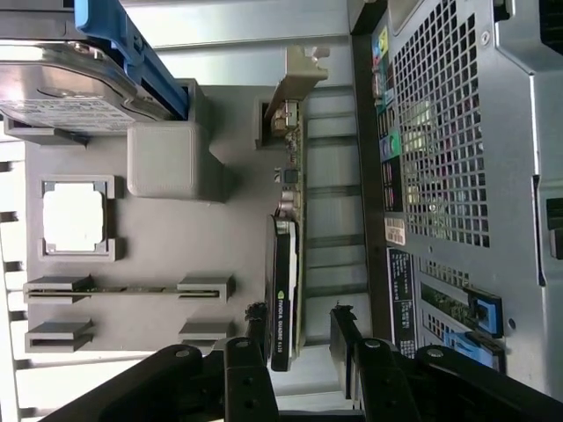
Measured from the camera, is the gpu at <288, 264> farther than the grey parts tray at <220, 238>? No.
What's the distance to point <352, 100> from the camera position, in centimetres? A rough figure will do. 27 cm.
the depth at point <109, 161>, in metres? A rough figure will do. 0.27 m.
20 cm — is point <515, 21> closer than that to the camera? Yes.
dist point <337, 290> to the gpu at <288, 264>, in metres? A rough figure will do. 0.10 m.
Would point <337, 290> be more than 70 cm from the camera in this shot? No.
